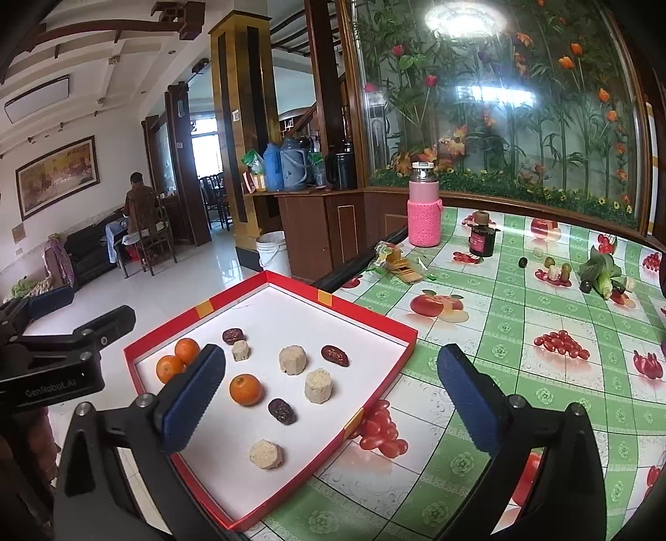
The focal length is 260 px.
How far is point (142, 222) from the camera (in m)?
2.351
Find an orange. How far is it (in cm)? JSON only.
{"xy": [246, 391], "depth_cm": 20.6}
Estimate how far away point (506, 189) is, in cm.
105.4
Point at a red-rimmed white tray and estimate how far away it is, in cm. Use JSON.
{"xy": [278, 312], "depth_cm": 35.0}
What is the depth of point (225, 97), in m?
1.714
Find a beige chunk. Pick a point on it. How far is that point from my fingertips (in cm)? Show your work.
Where the fingertips would meet: pixel (332, 345), depth ≈ 12.9 cm
Beige chunk: pixel (292, 357), depth ≈ 24.4 cm
Forward = object depth − fingertip depth = 24.4 − 12.9 = 11.5 cm
Right of the fingertips ≈ -3.9 cm
Down from the fingertips ≈ 4.6 cm
Distance = √(forward² + right² + down²) = √(11.5² + (-3.9)² + 4.6²) = 13.0 cm
